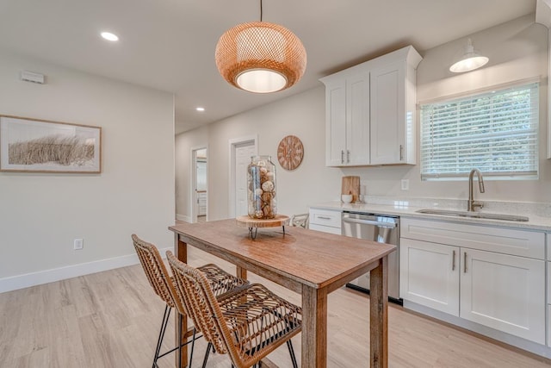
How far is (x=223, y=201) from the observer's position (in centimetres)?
544

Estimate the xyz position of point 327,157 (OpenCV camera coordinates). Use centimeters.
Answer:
(66, -34, 317)

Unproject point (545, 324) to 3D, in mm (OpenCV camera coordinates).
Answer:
(1798, 935, 1660)

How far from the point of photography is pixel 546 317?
166cm

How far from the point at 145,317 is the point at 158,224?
1795 millimetres

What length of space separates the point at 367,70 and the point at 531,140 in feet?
5.22

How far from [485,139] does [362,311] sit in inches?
78.0

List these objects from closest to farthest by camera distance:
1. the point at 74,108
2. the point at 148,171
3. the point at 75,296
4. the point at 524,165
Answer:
the point at 524,165 < the point at 75,296 < the point at 74,108 < the point at 148,171

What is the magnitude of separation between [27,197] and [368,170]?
398 centimetres

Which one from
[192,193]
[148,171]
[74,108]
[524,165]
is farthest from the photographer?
[192,193]

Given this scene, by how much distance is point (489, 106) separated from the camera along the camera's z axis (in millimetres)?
2307

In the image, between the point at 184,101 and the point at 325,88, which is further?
the point at 184,101

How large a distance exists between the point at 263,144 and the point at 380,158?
230 cm

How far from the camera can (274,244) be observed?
133 cm

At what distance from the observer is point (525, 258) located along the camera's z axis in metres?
1.72

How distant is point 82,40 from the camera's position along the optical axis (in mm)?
2443

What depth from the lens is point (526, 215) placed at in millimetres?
2025

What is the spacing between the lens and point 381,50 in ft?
8.65

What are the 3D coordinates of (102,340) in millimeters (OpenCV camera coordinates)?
(-1315, 1188, 1889)

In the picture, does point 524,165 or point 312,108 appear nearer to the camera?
point 524,165

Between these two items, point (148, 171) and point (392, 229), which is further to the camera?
point (148, 171)

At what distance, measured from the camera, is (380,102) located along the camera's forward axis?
8.78 ft

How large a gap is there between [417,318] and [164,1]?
336 cm
